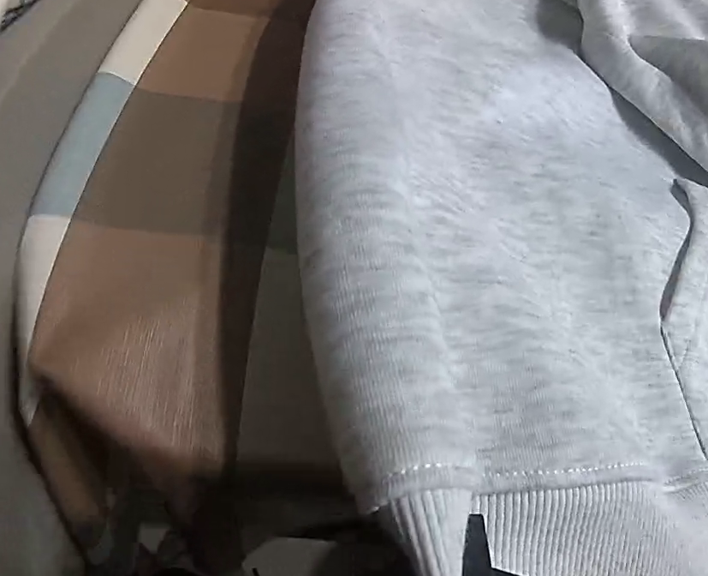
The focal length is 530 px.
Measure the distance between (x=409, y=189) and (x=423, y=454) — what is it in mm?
79

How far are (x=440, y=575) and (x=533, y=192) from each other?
0.146 metres

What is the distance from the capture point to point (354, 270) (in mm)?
123

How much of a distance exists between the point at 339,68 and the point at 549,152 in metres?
0.095

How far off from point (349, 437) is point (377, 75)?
11.7cm

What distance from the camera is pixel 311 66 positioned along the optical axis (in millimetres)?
163

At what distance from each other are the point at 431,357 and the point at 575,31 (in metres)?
0.253

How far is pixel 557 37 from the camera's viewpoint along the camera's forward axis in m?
0.257

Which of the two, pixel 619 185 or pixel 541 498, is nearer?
pixel 541 498

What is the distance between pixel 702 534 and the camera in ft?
0.443

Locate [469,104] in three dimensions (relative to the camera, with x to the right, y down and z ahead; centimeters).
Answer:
(4.3, -7.6, 20.2)

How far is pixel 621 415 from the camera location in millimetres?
149

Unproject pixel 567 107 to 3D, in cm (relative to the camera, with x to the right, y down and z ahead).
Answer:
(9.5, -8.9, 22.5)

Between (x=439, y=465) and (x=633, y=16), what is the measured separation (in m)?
0.301

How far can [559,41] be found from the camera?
0.256 meters

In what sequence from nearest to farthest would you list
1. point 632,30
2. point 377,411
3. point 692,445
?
point 377,411, point 692,445, point 632,30

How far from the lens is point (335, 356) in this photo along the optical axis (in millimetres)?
112

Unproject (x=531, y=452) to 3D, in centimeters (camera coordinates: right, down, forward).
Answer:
(4.7, 4.3, 13.0)

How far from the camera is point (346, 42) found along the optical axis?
16.8 centimetres

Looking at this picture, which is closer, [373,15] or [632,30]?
[373,15]

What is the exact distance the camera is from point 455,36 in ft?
0.731

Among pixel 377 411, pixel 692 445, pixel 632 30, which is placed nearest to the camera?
pixel 377 411

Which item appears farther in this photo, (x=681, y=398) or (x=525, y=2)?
(x=525, y=2)
